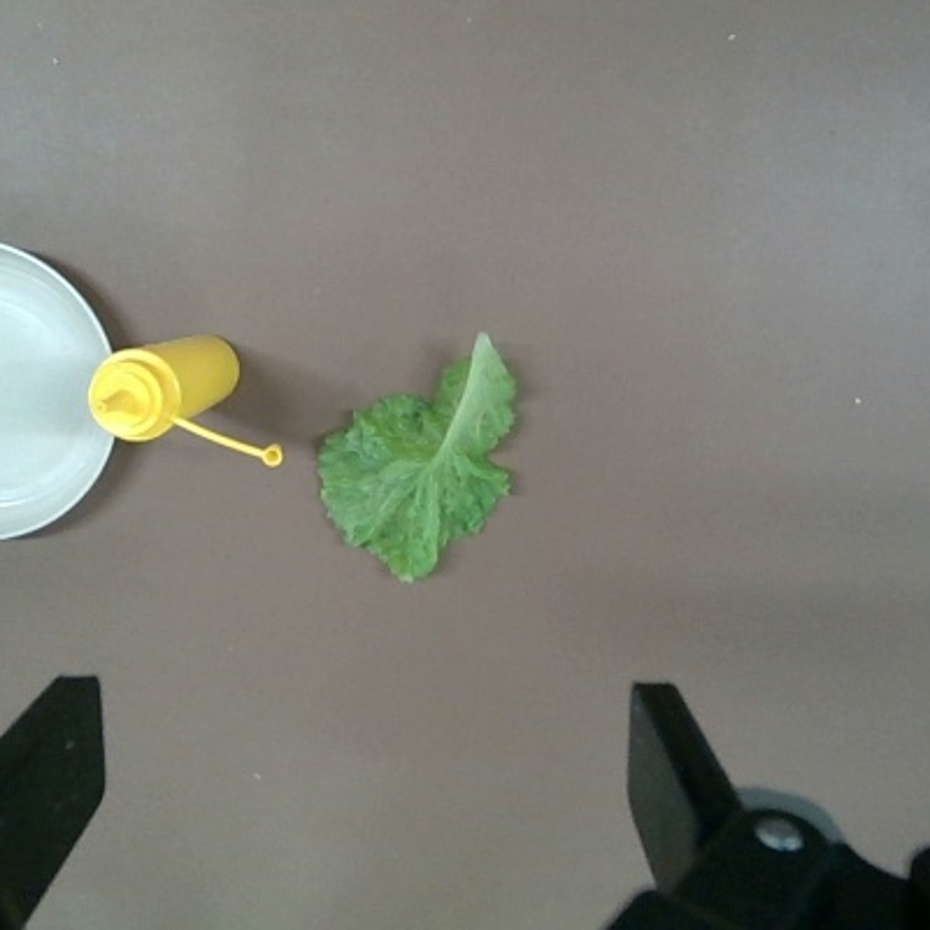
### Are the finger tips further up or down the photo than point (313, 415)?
down

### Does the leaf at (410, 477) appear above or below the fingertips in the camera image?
above

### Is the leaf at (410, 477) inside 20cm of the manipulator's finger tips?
no

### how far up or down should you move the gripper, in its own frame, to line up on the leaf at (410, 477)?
5.6cm down

